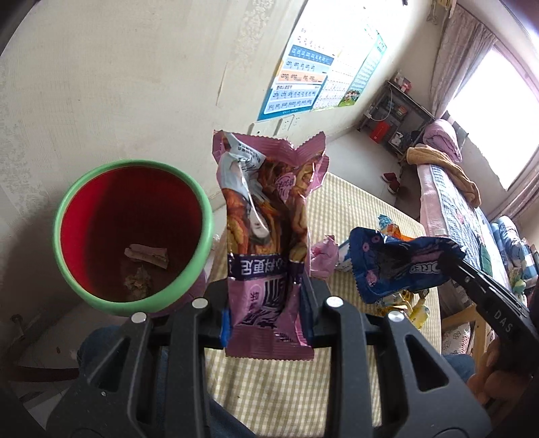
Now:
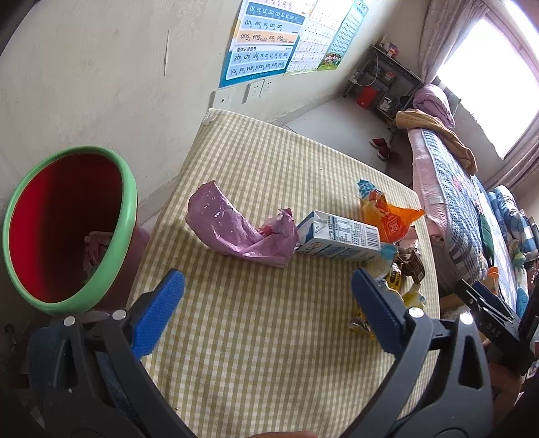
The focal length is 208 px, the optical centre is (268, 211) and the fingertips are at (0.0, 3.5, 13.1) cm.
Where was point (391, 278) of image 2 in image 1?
[403, 292]
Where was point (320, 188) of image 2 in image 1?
[349, 220]
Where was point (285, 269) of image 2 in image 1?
[327, 281]
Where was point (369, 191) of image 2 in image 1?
[387, 224]
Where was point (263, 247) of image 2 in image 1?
[313, 263]
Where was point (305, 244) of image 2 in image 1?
[342, 263]
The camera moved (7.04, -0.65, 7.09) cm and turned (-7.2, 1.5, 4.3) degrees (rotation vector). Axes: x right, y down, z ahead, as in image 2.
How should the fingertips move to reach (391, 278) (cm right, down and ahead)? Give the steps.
Same point in image 1: (403, 292)
Lens distortion: too large to triangulate
Depth by eye ≈ 24.6 cm
Right of the camera ≈ 17.4 cm
Down from the camera ≈ 9.6 cm
Offset = (right, down, depth) - fingertips = (17.4, 9.6, 24.6) - (0.0, 3.5, 13.1) = (17.4, 6.1, 11.5) cm
Between the fingers? no
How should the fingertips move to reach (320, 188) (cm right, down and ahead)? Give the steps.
Same point in image 1: (349, 220)
Lens distortion: too large to triangulate
Depth by eye ≈ 34.8 cm
Right of the camera ≈ 8.9 cm
Down from the camera ≈ -3.9 cm
Offset = (right, down, depth) - fingertips = (8.9, -3.9, 34.8) - (0.0, 3.5, 13.1) = (8.9, -7.4, 21.7) cm
Between the fingers? no
